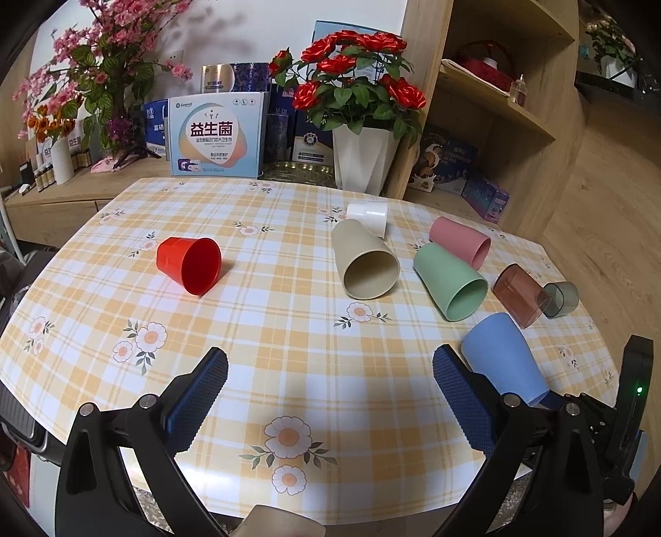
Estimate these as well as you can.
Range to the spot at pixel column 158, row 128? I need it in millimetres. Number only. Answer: 647
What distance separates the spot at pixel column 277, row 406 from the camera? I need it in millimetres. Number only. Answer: 194
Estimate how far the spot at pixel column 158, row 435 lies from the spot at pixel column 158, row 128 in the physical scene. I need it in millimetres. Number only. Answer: 998
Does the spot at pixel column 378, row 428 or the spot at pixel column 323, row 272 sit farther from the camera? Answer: spot at pixel column 323, row 272
